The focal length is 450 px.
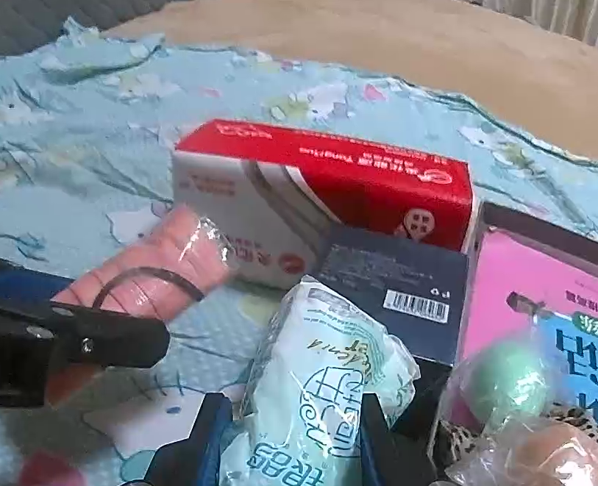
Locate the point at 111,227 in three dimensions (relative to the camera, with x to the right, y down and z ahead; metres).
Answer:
(-0.142, -0.014, 0.325)

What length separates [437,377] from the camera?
0.18 meters

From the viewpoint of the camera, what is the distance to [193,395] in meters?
0.23

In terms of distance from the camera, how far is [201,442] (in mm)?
87

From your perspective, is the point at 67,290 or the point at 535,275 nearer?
the point at 67,290

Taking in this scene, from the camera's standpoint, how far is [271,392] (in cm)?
11.1

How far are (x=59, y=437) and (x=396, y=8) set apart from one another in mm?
1262

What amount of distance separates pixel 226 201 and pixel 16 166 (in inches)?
10.67

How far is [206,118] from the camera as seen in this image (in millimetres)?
487

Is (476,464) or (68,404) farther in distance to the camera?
(68,404)

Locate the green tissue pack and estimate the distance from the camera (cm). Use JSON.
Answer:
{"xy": [318, 417], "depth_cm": 10.8}

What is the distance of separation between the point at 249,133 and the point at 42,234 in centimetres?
17.3

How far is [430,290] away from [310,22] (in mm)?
820

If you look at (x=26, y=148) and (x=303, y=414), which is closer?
(x=303, y=414)

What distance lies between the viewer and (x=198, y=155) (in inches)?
10.23

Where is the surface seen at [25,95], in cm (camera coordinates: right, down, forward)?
(-34.9, -19.9, 48.8)

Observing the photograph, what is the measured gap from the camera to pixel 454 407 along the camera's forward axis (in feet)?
0.65

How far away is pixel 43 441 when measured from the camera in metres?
0.19
